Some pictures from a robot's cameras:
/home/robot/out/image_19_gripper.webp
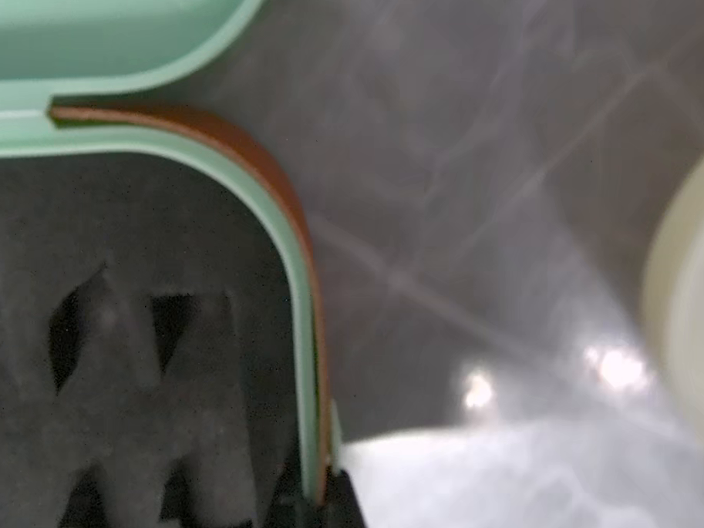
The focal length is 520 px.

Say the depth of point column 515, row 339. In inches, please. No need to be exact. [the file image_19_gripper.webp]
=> 4 inches
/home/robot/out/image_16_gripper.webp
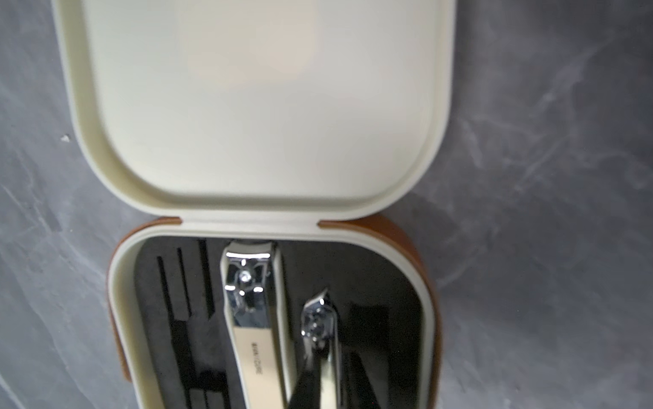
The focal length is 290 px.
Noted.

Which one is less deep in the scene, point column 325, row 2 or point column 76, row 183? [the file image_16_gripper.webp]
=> Point column 325, row 2
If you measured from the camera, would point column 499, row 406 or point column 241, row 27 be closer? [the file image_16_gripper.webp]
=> Point column 241, row 27
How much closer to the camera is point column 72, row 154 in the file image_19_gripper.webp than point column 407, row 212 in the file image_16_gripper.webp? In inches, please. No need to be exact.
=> 1 inch
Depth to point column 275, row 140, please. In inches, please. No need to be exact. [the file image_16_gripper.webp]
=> 4 inches
